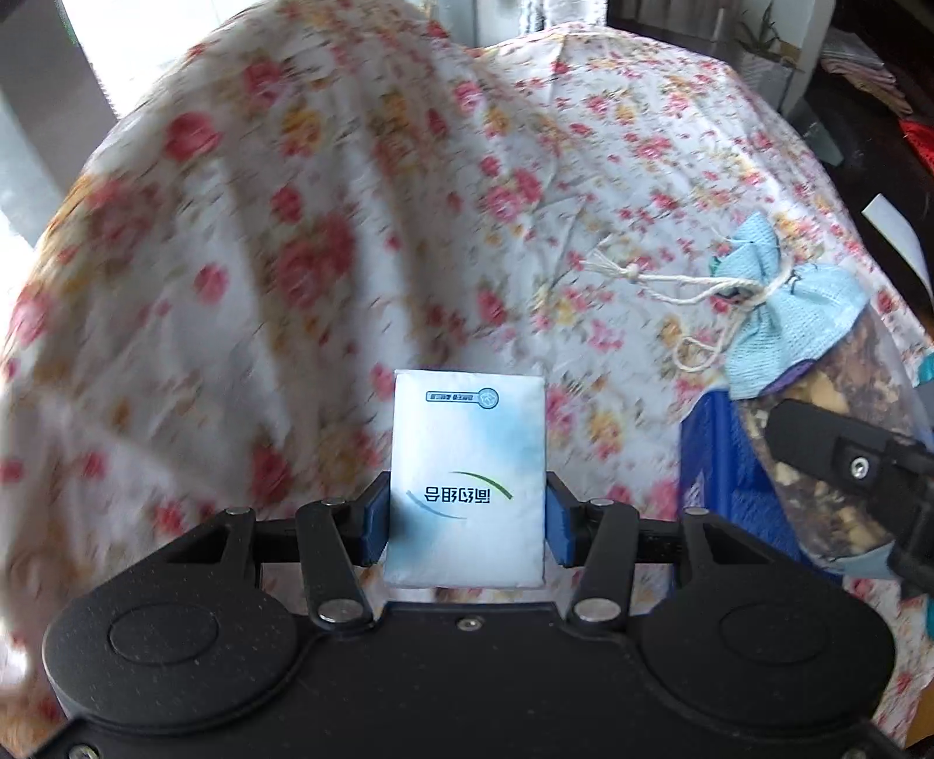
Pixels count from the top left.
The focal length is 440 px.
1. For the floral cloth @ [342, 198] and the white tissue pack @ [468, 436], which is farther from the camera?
The floral cloth.
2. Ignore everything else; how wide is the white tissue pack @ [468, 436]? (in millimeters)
44 mm.
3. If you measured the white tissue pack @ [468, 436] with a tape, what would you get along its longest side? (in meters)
0.063 m.
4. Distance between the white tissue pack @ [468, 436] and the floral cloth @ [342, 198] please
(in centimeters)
12.5 cm.
